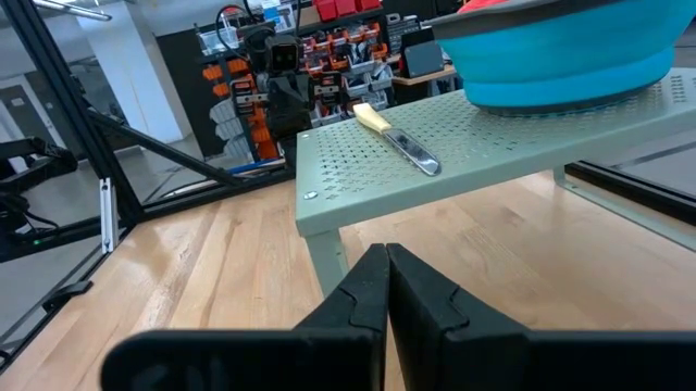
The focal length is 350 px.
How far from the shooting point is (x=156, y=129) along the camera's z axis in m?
4.880

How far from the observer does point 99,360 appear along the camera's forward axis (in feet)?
1.216

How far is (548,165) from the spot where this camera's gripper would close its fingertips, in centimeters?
14.6

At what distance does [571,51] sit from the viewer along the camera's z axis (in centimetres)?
21.2

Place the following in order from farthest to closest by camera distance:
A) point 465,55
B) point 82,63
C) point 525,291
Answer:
point 82,63 > point 525,291 > point 465,55

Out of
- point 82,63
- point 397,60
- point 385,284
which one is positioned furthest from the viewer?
point 82,63

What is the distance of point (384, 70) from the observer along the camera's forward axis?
99.23 inches

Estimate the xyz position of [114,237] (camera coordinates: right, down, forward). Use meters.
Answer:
(-0.443, 0.071, 0.656)

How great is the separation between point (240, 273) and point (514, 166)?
1.214ft

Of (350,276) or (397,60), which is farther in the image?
(397,60)

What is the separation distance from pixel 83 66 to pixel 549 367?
6020mm

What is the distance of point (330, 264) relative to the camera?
0.693 feet

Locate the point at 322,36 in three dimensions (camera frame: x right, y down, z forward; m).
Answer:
(-0.194, -1.137, 2.440)

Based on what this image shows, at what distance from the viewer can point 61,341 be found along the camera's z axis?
1.371ft

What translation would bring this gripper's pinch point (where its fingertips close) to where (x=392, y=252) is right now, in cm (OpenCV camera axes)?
(0.1, -0.4, -1.2)

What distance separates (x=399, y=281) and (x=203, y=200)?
747mm

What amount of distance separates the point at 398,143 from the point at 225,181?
0.573 meters

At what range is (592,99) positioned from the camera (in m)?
0.235

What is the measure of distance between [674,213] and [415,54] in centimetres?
238.7

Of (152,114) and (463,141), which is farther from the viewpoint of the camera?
(152,114)

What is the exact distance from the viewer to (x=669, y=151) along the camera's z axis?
2312mm

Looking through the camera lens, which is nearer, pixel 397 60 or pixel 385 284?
pixel 385 284

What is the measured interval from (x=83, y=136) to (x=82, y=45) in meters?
5.298

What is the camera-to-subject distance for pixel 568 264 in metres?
0.330

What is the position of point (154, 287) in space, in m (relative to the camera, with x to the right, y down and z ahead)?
(-0.270, 0.122, 0.483)

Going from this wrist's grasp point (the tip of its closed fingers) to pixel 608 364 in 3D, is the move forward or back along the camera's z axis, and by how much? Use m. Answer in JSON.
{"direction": "back", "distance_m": 0.074}

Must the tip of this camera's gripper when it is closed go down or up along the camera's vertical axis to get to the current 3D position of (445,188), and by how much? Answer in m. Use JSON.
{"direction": "up", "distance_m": 0.025}
